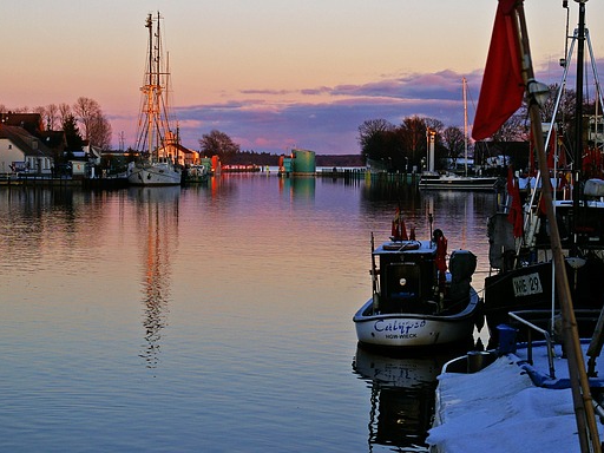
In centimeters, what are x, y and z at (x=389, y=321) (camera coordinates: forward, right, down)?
(2557, 215, 233)

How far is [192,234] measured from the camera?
61.7 metres

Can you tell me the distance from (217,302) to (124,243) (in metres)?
22.1

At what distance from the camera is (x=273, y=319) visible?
30621 millimetres

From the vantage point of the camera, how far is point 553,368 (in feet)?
47.6

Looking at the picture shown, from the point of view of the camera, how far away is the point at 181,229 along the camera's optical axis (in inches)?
2565

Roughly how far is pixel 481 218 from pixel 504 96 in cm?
6801

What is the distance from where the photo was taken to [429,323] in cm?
2562

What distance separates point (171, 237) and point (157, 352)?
33.0 meters

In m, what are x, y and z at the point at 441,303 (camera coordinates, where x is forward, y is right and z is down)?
(26.88, 3.60, 1.99)

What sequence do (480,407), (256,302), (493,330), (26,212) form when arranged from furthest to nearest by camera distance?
(26,212) > (256,302) > (493,330) > (480,407)

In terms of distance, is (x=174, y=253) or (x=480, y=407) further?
(x=174, y=253)

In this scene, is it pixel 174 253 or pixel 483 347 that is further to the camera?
pixel 174 253

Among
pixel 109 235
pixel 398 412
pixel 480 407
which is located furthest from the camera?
pixel 109 235

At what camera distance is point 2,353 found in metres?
25.2

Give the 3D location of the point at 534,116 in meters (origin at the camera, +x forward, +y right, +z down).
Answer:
(9.25, 2.07, -0.98)

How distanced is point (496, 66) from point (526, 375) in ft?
22.2

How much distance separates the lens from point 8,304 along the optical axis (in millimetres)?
32740

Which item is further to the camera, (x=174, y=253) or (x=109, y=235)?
(x=109, y=235)

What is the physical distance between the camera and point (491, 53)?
9.58 meters

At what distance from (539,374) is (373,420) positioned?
612 centimetres

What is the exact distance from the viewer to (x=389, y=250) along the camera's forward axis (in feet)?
88.9

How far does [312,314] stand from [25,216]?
48.2 meters
